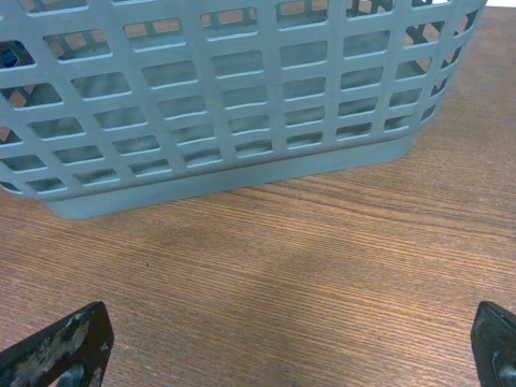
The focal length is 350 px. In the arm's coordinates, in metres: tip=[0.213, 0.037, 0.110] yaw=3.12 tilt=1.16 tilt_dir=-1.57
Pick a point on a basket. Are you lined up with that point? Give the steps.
Basket: pixel (139, 102)
Spot straight below the gripper: below the image
Error right in the image ≈ -0.091 m
Error up in the image ≈ 0.132 m
Image right, in the arm's axes = (cos(yaw), sin(yaw)) = (cos(3.12), sin(3.12)) = (-1.000, 0.022)
Image up, in the arm's axes = (-sin(yaw), cos(yaw)) = (-0.022, -1.000)
Move = error right × image right + error up × image up = -0.091 × (-1.000, 0.022) + 0.132 × (-0.022, -1.000) = (0.088, -0.134) m
Goal = tip + move = (0.213, 0.037) + (0.088, -0.134) = (0.301, -0.097) m
Distance to move = √(0.088² + (-0.134)²) = 0.160 m
Lined up (within 0.02 m)? 0.160 ≥ 0.02, so no
